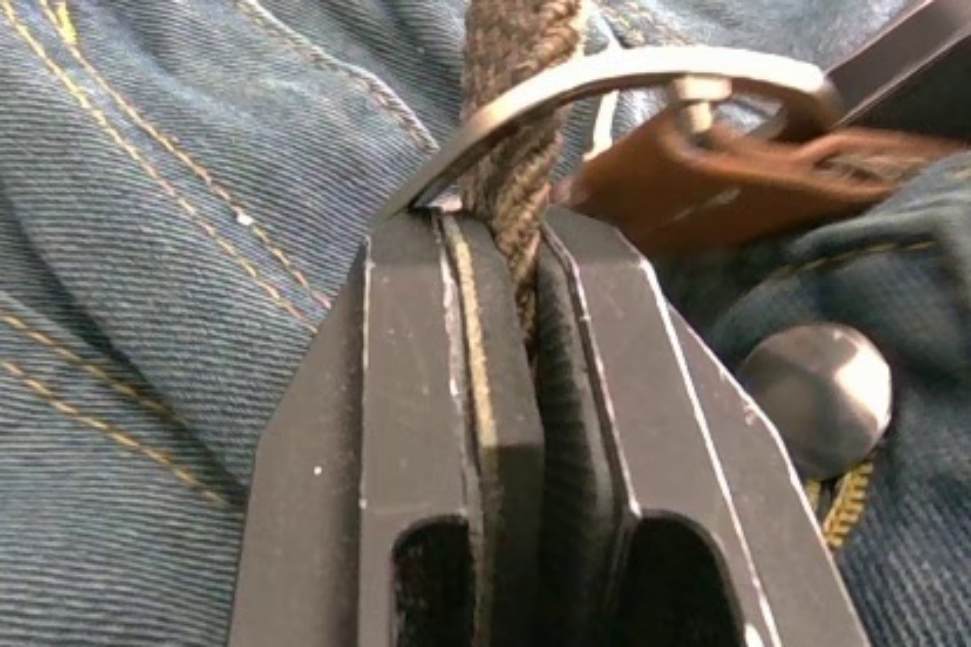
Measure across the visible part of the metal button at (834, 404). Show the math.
Actual span ≈ 1.5 cm
Opposite edges: (784, 329), (868, 455)
Apparent span = √((868 − 784)² + (455 − 329)²) = 151 px
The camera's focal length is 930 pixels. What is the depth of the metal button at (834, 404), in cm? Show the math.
Distance from the camera = focal length × actual span / apparent span = 930 × 1.5 / 151 = 9.2 cm
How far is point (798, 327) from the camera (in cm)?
9.7
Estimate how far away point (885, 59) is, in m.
0.097
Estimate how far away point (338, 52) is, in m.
0.161
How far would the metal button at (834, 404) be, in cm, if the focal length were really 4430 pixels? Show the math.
Distance from the camera = focal length × actual span / apparent span = 4430 × 1.5 / 151 = 44.0 cm
